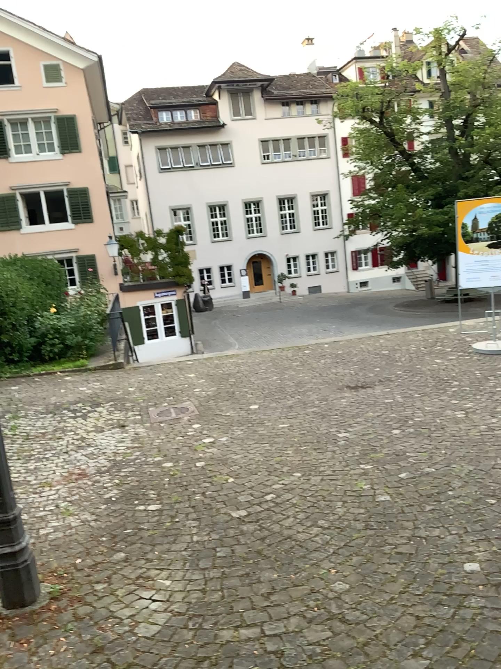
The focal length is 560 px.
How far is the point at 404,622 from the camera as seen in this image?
244cm

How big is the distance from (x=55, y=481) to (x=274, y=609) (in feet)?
9.17

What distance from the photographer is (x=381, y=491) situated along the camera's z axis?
12.5ft

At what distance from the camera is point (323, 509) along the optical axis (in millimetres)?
3652

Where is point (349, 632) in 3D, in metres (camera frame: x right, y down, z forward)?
(0.43, 1.30, 2.42)

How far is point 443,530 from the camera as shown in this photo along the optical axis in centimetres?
317

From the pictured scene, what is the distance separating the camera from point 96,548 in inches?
135

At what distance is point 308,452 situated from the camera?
189 inches

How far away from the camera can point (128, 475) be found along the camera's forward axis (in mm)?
4715

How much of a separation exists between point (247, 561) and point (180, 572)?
0.38m

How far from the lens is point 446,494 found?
3643 millimetres

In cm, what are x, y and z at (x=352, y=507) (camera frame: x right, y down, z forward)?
(66, 114, 364)

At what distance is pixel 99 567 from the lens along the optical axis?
319 cm

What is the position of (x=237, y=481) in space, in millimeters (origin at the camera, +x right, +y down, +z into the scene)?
(-109, 1148, 4320)

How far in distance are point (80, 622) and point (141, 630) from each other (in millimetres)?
328
